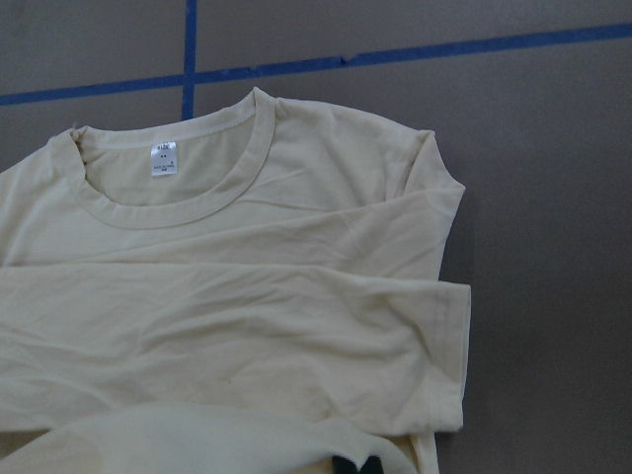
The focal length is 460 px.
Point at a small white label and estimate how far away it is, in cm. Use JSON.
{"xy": [163, 153], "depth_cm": 36.3}
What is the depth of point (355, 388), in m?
0.305
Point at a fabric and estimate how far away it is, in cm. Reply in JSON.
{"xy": [258, 278], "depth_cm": 32.9}
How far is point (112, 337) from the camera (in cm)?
34.4
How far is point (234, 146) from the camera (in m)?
0.351
